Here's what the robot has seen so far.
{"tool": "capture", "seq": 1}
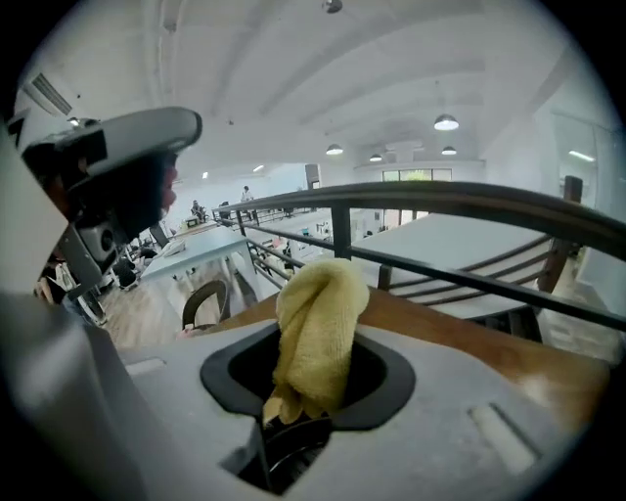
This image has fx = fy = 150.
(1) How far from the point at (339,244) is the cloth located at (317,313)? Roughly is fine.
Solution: About 487 mm.
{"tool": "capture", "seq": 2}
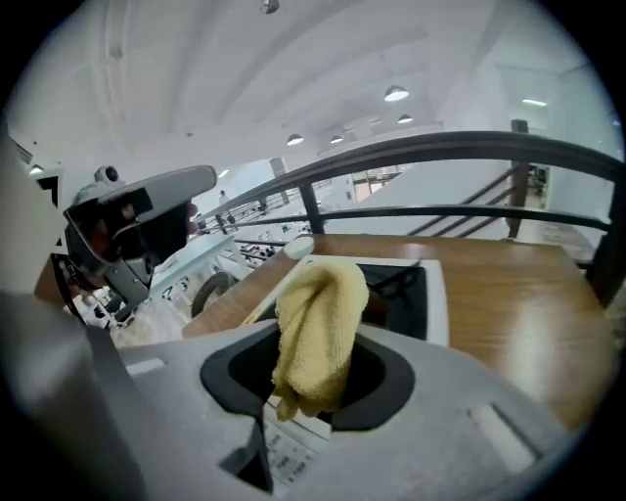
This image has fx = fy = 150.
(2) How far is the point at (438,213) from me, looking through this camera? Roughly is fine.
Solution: About 393 mm.
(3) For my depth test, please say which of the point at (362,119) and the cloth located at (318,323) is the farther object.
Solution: The point at (362,119).
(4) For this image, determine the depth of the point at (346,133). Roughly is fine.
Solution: About 4999 mm.
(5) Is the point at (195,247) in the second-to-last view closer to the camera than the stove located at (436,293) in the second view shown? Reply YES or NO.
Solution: NO.
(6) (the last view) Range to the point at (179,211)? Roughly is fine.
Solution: About 121 mm.
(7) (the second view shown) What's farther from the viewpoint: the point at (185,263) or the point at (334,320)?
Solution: The point at (185,263).
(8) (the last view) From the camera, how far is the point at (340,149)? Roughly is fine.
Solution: About 5655 mm.
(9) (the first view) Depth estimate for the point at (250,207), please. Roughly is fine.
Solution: About 1110 mm.
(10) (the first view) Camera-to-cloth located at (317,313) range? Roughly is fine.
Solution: About 82 mm.
